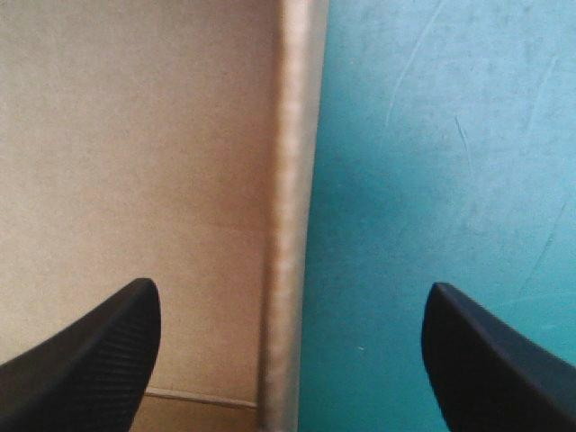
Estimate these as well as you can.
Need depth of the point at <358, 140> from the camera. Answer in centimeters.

16.2

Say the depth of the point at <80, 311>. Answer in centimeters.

19.1

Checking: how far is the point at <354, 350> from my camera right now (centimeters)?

18.7

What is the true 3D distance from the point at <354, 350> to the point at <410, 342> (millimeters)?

23

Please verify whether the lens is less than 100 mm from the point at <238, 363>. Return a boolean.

false

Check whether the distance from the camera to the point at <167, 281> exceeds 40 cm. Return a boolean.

false

